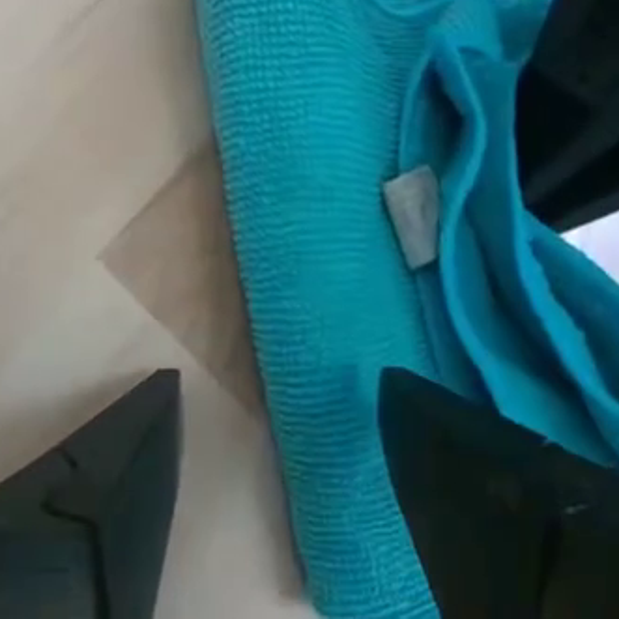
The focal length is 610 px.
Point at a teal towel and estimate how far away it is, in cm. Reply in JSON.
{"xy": [361, 68], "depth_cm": 12.4}
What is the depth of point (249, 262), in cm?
11.3
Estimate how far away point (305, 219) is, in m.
0.114
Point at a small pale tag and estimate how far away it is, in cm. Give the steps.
Pixel: (412, 189)
Endpoints: (405, 174), (433, 259)
Size in the image = sqrt((433 - 405)^2 + (259 - 174)^2) = 89 px
Real size: about 1.9 cm
Distance = focal length * real size / size in the image = 610 * 1.9 / 89 = 13.0 cm
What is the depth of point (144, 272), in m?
0.109
